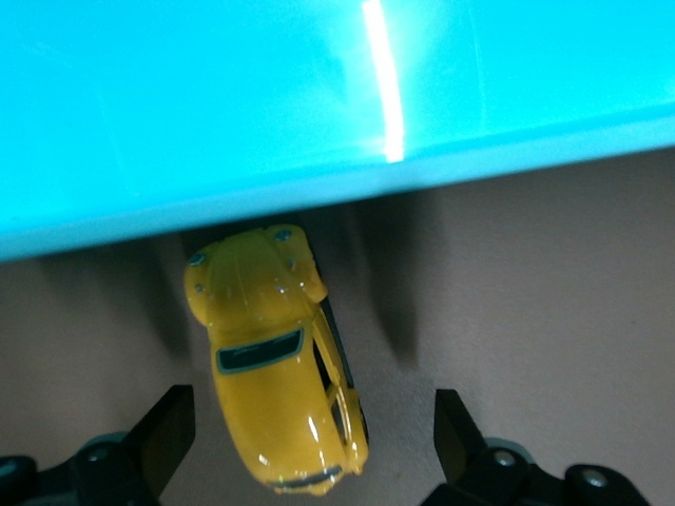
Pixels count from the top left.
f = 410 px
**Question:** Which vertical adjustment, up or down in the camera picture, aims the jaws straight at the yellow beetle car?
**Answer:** Up.

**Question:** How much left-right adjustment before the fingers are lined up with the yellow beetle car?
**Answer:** Close to 1.8 cm left.

